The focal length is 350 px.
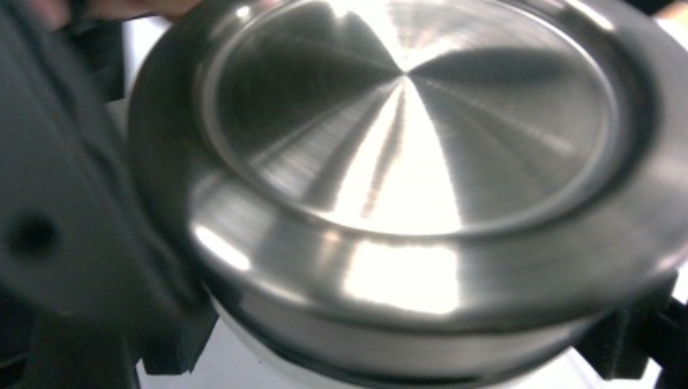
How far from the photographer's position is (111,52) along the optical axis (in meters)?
0.331

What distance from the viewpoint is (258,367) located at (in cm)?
16.9

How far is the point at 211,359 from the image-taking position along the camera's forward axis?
0.172m
